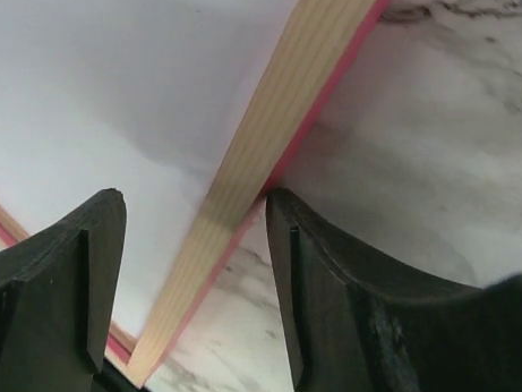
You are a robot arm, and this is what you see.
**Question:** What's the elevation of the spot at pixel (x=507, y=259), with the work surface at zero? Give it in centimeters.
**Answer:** 0.0 cm

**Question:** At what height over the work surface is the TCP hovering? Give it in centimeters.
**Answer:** 1.8 cm

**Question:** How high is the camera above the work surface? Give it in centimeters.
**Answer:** 10.9 cm

